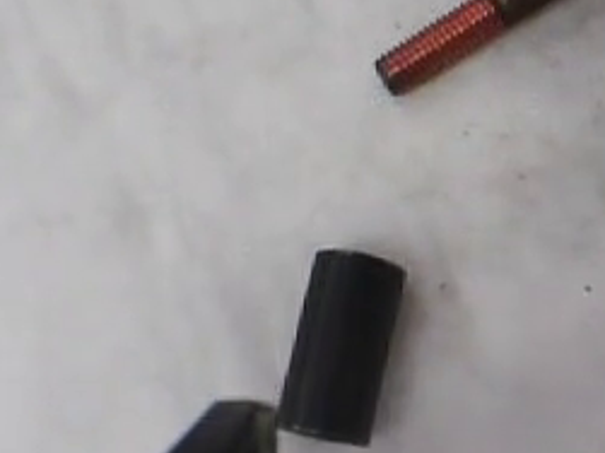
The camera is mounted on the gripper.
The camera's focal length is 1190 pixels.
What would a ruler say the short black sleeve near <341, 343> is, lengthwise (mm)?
34 millimetres
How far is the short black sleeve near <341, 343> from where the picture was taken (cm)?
21 centimetres
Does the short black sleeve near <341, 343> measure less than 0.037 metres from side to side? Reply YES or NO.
YES
